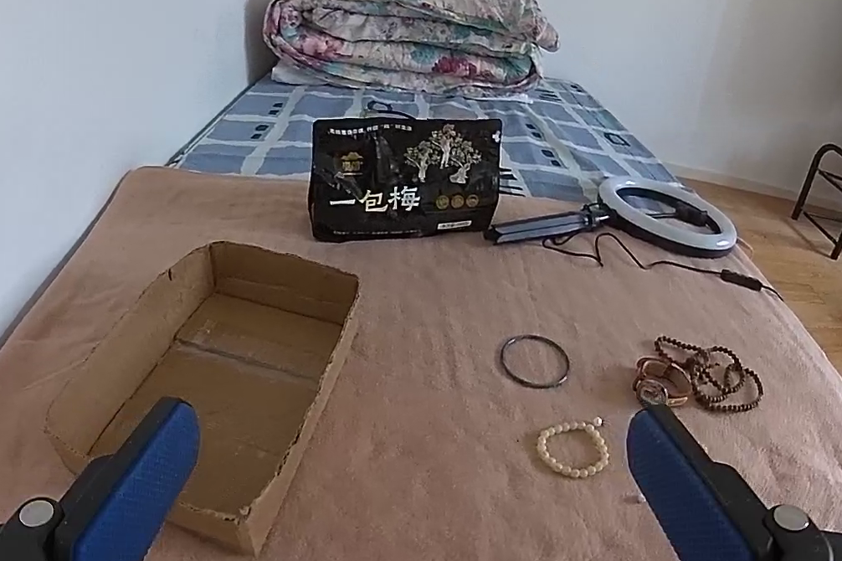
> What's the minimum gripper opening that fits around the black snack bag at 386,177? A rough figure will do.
Close to 15 cm.
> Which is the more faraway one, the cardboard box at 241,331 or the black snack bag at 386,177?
Farther: the black snack bag
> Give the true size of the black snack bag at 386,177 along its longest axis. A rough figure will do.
Around 24 cm long.
